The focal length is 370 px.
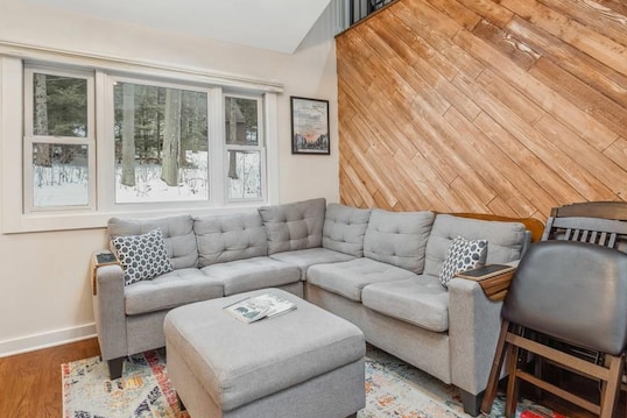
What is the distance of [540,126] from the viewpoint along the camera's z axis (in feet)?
7.61

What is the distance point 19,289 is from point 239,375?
2.20 metres

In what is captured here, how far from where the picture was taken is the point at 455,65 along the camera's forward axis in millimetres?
2773

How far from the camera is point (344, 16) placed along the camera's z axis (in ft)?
13.3

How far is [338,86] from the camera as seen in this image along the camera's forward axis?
13.3 feet

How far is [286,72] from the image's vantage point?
373cm

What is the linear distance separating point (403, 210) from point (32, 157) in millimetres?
2962

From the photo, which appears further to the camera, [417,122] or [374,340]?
[417,122]

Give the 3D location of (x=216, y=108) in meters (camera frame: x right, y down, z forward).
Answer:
(-0.91, -0.94, 3.42)

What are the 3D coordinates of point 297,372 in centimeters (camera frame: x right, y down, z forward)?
(-6, 62, 145)

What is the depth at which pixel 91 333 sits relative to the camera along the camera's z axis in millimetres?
2856

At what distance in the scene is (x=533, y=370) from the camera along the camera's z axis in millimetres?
2244

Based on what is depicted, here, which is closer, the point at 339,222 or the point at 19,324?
the point at 19,324

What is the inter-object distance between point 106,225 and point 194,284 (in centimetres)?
97

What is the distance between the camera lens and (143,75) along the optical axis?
3.00 metres

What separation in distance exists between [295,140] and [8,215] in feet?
7.91

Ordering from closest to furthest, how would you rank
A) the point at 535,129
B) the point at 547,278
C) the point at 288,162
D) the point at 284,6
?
the point at 547,278 → the point at 535,129 → the point at 284,6 → the point at 288,162

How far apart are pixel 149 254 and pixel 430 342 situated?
74.6 inches

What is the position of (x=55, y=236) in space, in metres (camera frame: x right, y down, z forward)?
(-1.89, 0.20, 2.70)

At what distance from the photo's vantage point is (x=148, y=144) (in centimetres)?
313

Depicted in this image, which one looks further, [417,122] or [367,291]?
[417,122]

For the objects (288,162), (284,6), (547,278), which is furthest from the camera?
(288,162)

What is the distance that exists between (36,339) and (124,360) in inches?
32.2
